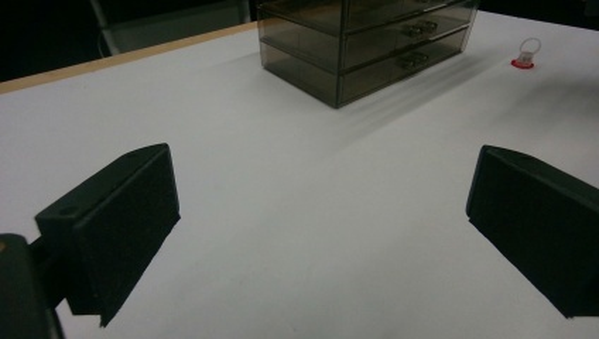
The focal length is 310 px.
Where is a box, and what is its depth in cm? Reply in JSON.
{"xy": [368, 43], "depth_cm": 28.5}
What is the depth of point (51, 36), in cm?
121.2
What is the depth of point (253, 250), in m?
0.18
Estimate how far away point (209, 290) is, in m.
0.17
